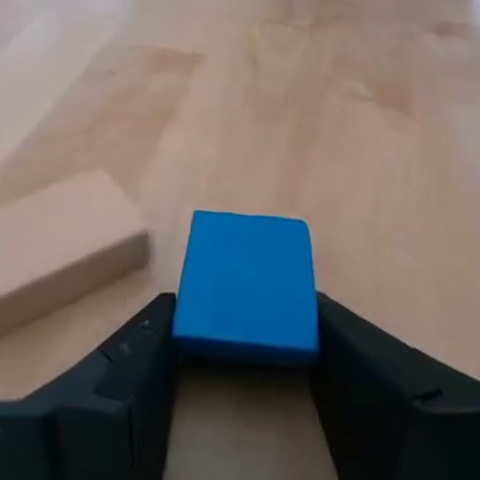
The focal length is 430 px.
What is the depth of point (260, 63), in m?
0.201
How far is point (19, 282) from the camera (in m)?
0.101
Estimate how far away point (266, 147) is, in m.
0.160
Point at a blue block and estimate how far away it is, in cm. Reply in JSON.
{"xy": [244, 283], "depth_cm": 9.1}
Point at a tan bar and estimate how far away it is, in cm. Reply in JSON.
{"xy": [18, 282], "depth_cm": 10.1}
